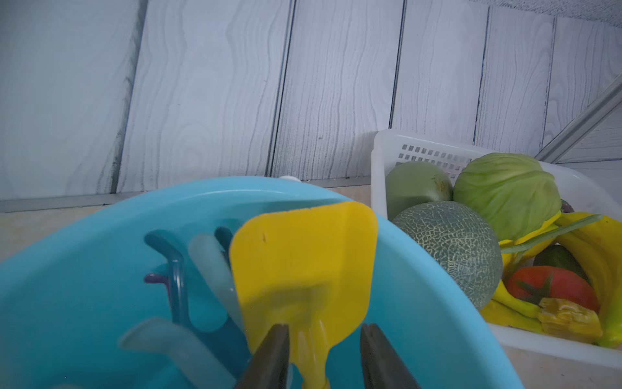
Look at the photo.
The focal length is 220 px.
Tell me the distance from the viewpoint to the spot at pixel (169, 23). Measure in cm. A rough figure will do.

approx. 21 cm

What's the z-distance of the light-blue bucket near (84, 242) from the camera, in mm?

approx. 94 mm

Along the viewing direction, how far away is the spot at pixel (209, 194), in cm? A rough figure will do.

approx. 12 cm

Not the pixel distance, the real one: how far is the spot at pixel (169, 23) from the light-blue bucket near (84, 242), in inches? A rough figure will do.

approx. 9 in

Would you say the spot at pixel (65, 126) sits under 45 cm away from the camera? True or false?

true

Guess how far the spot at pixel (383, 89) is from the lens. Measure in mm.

approx. 320 mm

